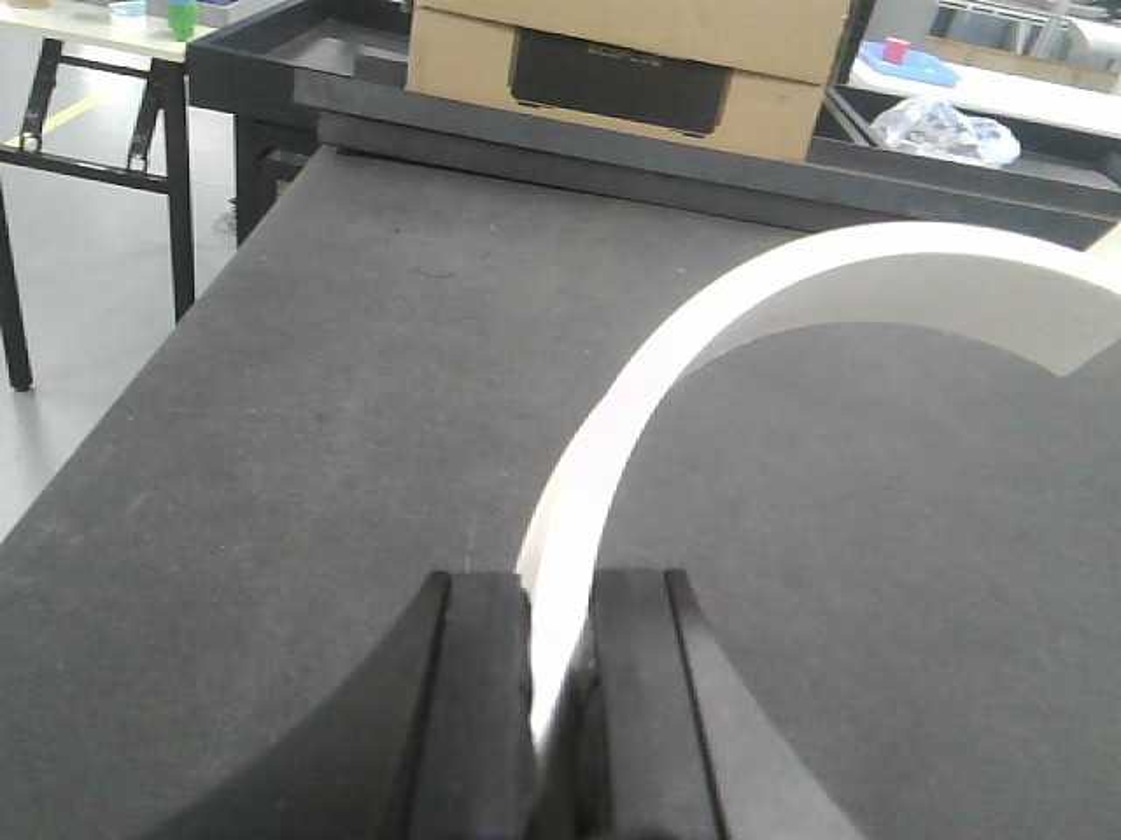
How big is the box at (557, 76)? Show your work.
True size ≈ 47.1 cm
Endpoints: (411, 47), (811, 127)
Apparent size = sqrt((811 - 411)^2 + (127 - 47)^2) = 408 px
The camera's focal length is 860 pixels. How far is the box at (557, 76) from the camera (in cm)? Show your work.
Distance from the camera = focal length * true size / apparent size = 860 * 47.1 / 408 = 99.3 cm
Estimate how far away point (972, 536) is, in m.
0.594
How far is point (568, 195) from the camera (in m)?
1.034
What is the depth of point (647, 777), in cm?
7.2
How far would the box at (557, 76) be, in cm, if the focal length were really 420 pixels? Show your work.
Distance from the camera = focal length * true size / apparent size = 420 * 47.1 / 408 = 48.5 cm
